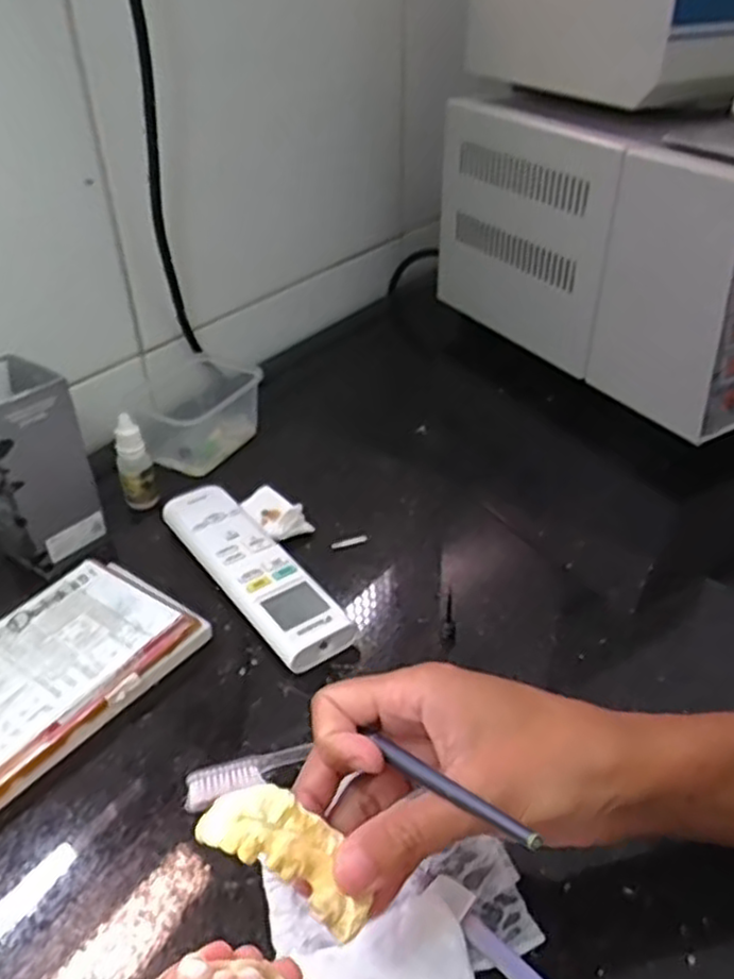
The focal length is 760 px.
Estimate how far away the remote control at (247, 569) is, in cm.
48.6
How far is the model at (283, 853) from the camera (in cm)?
26.4
